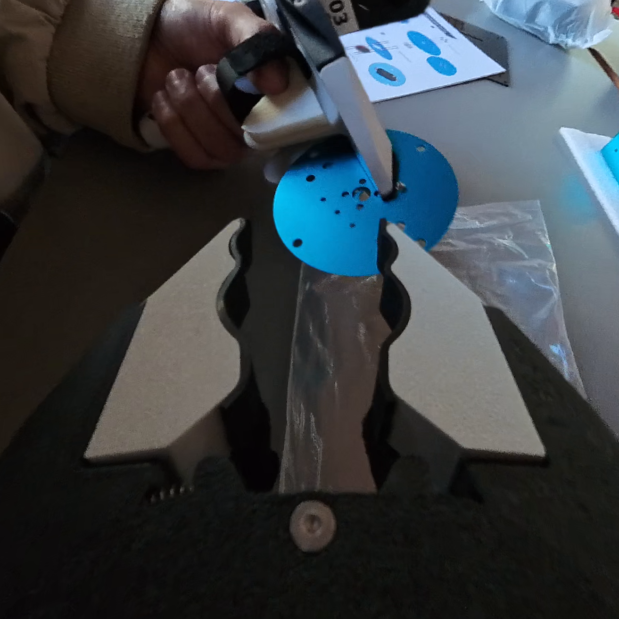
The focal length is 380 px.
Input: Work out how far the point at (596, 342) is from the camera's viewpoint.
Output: 25.5 centimeters
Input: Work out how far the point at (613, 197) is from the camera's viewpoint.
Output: 32.9 centimeters
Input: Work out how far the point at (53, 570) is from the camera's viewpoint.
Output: 5.1 centimeters
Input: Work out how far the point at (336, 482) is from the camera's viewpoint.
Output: 18.6 centimeters
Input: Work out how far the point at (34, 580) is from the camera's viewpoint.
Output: 5.4 centimeters
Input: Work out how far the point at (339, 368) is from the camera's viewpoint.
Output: 21.1 centimeters
